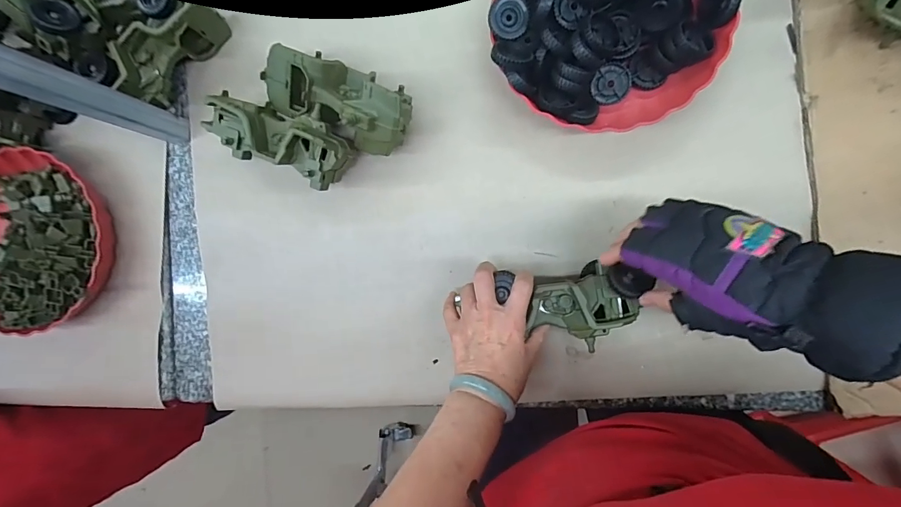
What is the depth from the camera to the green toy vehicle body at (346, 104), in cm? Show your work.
Edge pixels: (266, 64), (406, 130)
True size across the line of sight ≈ 18.1 cm
Size in the image = √((406 - 266)² + (130 - 64)²) = 155 px
Focal length ≈ 420 px
Depth = focal length · true size / size in the image = 420 · 18.1 / 155 = 49.0 cm
